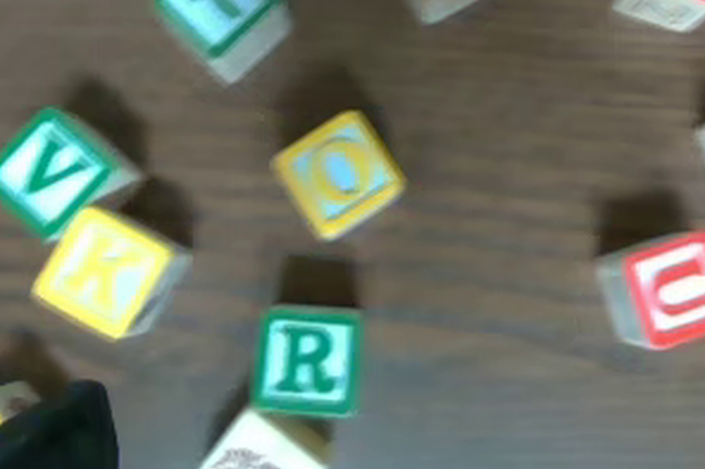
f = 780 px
**Suppose something hits the yellow-edged block at [113, 270] on the side opposite the wooden block at [339, 174]. Does the yellow-edged block at [113, 270] move left or right in the image?**
Right

**Sweeping your eyes right to left across the picture, which one do you see second, the wooden block at [339, 174] or the yellow-edged block at [113, 270]?**
The yellow-edged block

